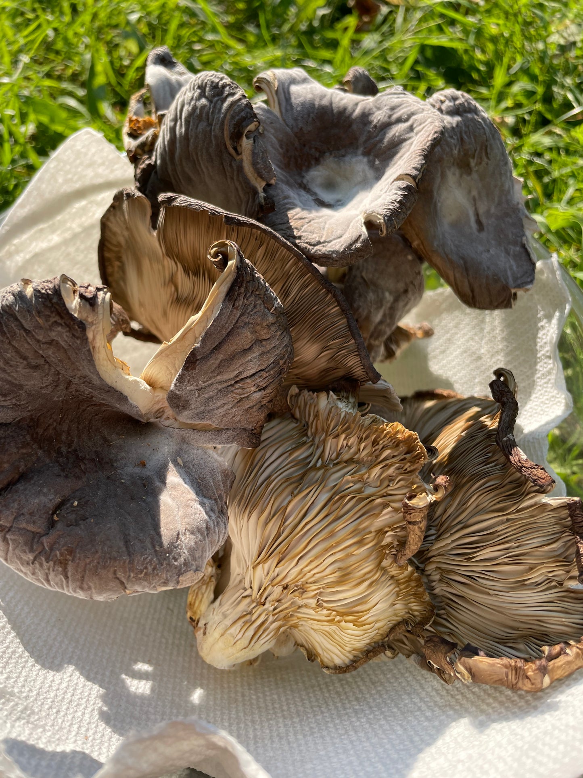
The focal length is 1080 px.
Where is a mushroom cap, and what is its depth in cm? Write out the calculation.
Location: (190, 278)
Opposite edges: (102, 223), (379, 376)
Span in the image = √((379 - 102)² + (376 - 223)²) = 316 px
Actual span ≈ 9.5 cm
Distance = focal length × actual span / span in the image = 1080 × 9.5 / 316 = 32.5 cm
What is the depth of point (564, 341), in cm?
40.2
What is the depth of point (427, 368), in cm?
42.7
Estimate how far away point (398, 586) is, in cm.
33.3
